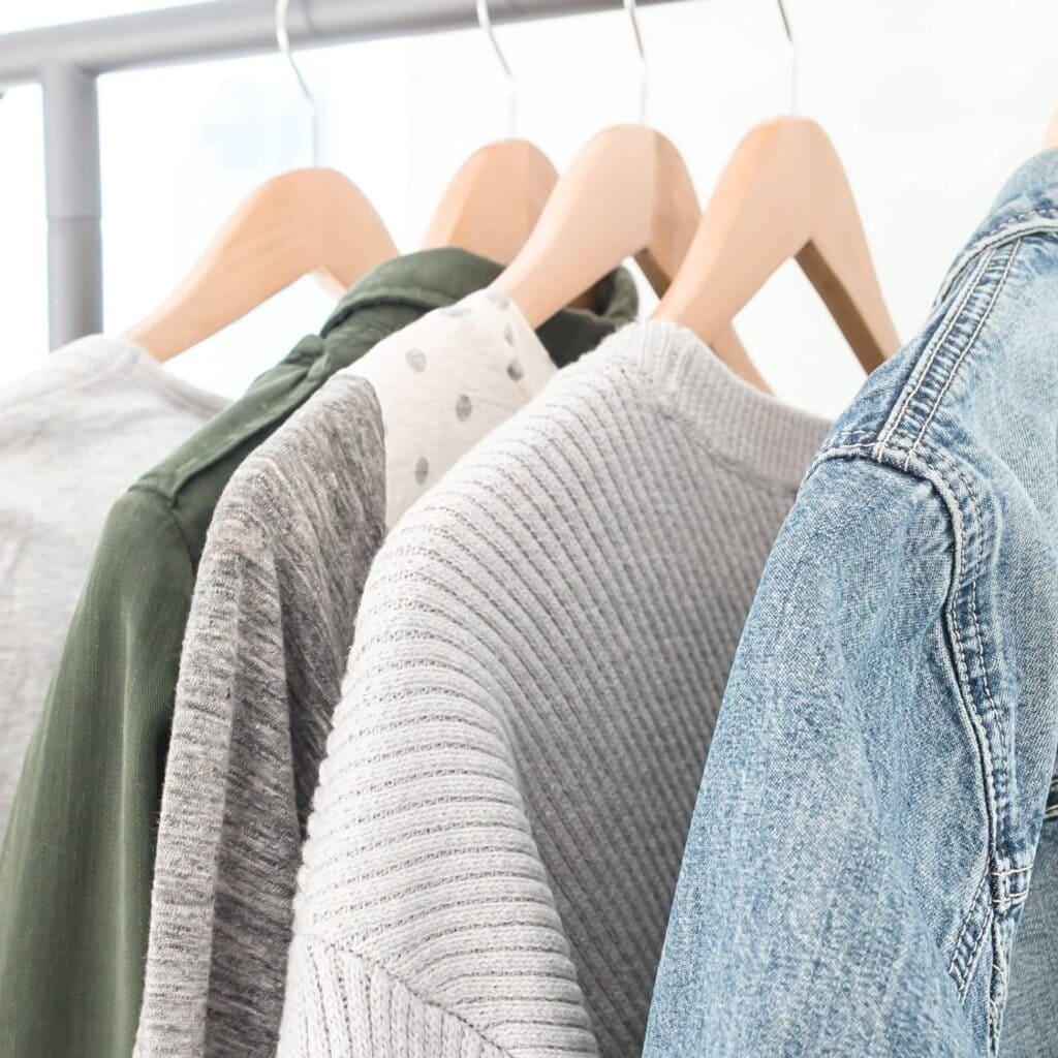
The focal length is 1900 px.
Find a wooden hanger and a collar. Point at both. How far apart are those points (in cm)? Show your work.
Wooden hanger: pixel (271, 256), depth ≈ 132.9 cm
Collar: pixel (473, 275), depth ≈ 121.4 cm
Gap across the image ≈ 14.8 cm
Depth gap = 132.9 - 121.4 = 11.5 cm
Straight-line distance = √(gap across the image² + depth gap²) = √(14.8² + 11.5²) = 18.7 cm
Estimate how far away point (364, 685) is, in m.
0.849
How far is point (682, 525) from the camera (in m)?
1.042
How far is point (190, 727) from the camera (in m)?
0.886
